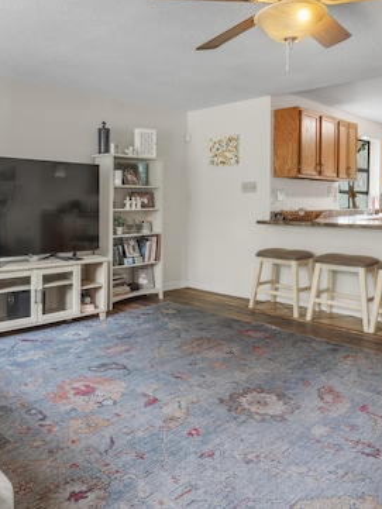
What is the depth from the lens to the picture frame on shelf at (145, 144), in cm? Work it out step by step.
Opposite edges: (145, 128), (145, 156)
Physical size across the view: about 32.7 cm
Size in the image = 156 - 128 = 28 px
Focal length: about 410 px
Depth = focal length * physical size / size in the image = 410 * 32.7 / 28 = 478.8 cm
